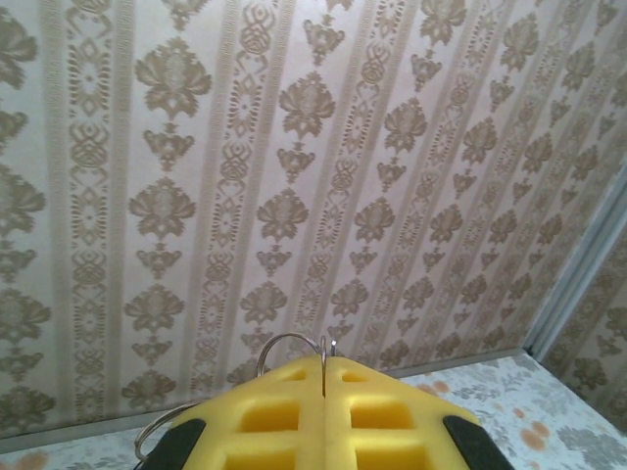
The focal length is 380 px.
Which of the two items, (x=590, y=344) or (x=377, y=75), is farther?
(x=590, y=344)

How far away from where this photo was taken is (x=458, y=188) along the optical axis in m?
0.588

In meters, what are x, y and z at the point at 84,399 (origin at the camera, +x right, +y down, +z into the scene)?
(-0.300, 0.212, 0.488)

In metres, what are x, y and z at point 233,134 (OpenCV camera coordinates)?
(-0.090, -0.109, 0.411)

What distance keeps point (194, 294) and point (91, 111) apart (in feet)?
0.781

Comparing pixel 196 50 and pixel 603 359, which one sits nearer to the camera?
pixel 196 50

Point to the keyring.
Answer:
(284, 341)

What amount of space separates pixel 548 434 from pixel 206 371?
590 millimetres

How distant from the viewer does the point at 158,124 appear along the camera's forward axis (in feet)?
1.234

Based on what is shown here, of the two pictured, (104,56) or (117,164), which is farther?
(117,164)

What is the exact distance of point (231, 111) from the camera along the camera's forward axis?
15.69 inches

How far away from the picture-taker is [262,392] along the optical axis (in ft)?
0.239

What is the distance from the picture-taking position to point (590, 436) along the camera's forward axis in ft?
2.212

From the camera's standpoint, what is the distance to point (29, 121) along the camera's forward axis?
333 mm

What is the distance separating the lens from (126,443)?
1.545 ft

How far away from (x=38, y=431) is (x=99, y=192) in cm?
33.6

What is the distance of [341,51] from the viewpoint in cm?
41.4

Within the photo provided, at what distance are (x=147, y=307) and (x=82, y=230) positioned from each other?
124mm
